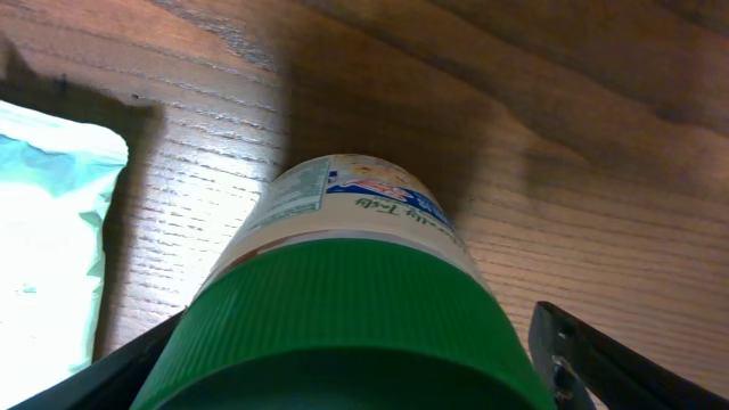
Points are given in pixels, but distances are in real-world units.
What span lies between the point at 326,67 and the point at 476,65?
0.044m

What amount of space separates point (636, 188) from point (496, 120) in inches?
2.21

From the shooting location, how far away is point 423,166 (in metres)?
0.120

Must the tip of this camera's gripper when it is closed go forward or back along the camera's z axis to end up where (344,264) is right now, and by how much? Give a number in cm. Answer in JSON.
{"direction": "back", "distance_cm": 3.7}

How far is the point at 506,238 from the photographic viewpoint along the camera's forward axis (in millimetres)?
130

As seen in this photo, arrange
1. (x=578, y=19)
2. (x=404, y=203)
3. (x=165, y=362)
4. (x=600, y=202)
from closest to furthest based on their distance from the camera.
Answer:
(x=165, y=362) < (x=404, y=203) < (x=578, y=19) < (x=600, y=202)

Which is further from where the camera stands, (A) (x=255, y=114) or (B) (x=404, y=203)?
(A) (x=255, y=114)

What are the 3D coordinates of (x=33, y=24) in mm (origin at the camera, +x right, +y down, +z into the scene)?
(-91, -50, 102)

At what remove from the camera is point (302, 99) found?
111mm

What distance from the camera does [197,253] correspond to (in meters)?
0.129

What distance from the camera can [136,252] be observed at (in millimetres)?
128

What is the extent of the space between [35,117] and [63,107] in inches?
0.50

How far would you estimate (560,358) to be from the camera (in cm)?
8.1

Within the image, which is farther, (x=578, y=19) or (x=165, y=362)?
(x=578, y=19)

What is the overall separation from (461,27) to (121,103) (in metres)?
0.103

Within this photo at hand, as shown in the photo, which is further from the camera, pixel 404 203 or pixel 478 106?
pixel 478 106

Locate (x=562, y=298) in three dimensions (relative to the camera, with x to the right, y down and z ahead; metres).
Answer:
(0.076, 0.036, 0.140)

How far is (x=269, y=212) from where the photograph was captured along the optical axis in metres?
0.083

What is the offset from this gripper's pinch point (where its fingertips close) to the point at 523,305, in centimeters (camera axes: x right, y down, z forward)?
(6.2, 0.4, 4.6)

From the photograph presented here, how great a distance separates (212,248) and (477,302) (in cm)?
9.8

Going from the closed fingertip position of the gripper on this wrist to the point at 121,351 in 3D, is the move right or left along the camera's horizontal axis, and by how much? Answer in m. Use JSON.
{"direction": "left", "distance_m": 0.046}

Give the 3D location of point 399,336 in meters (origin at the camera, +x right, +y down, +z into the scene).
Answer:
(0.005, 0.017, 0.047)

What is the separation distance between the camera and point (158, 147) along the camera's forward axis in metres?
0.115

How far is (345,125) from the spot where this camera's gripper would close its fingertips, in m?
0.062

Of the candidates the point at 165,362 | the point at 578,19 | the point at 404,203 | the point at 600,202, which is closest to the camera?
the point at 165,362

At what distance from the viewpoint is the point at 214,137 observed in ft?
0.375

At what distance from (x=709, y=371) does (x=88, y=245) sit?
0.238 meters
